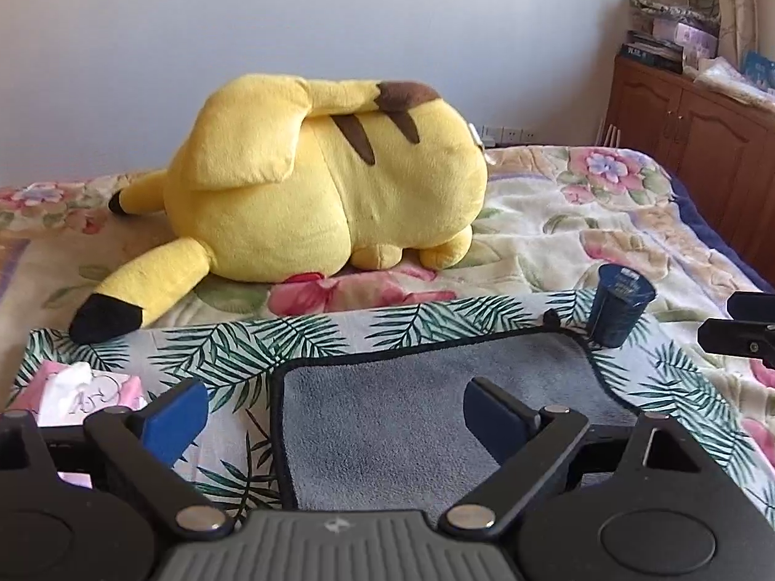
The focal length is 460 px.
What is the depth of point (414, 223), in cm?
52.8
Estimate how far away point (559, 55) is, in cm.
142.5
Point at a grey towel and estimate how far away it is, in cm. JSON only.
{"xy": [370, 433], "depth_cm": 32.5}
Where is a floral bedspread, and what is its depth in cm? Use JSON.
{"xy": [28, 253], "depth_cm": 51.7}
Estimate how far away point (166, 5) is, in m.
1.17
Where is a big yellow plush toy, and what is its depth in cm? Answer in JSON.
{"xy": [292, 175], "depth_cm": 47.0}
